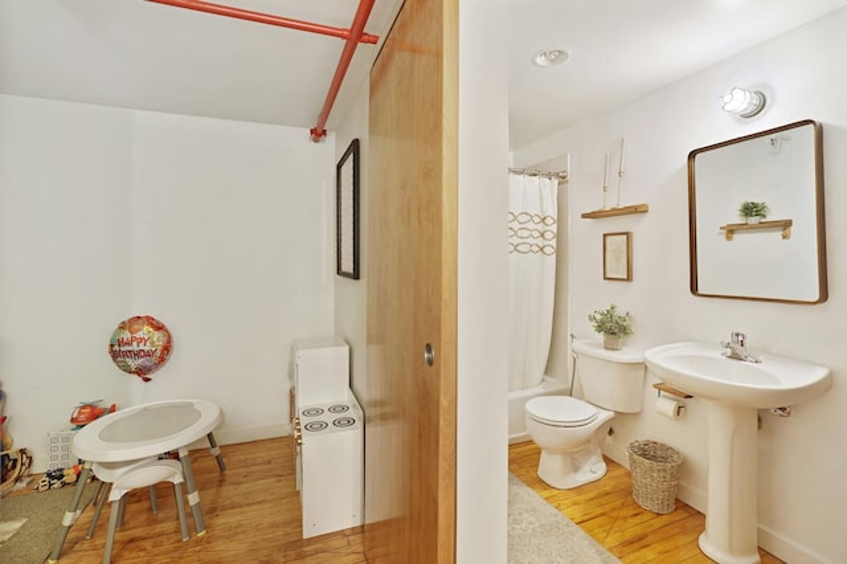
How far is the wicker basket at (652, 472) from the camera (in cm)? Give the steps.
Edge pixels: (656, 440), (656, 514)
Real size: about 39.2 cm
Size in the image = 514 - 440 = 74 px
Focal length: about 380 px
Depth = focal length * real size / size in the image = 380 * 39.2 / 74 = 201.3 cm
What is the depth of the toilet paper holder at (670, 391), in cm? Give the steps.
Edge pixels: (654, 382), (689, 399)
Real size: about 21.1 cm
Size in the image = sqrt((689 - 654)^2 + (399 - 382)^2) = 39 px
Depth = focal length * real size / size in the image = 380 * 21.1 / 39 = 205.6 cm
